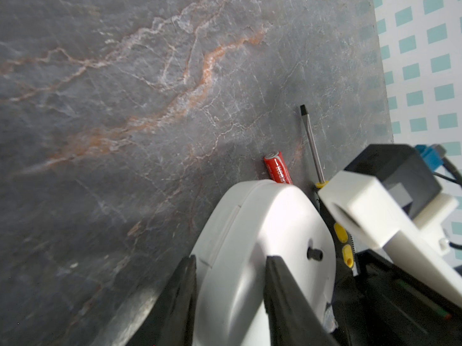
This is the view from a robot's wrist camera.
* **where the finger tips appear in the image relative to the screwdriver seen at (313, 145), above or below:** below
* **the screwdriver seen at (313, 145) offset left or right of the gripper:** right by 82 mm
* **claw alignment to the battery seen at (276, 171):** right by 36 mm, up by 5 mm
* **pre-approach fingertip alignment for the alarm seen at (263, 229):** right by 17 mm, up by 11 mm
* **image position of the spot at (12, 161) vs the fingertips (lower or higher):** higher
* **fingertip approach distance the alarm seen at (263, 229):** 12 mm
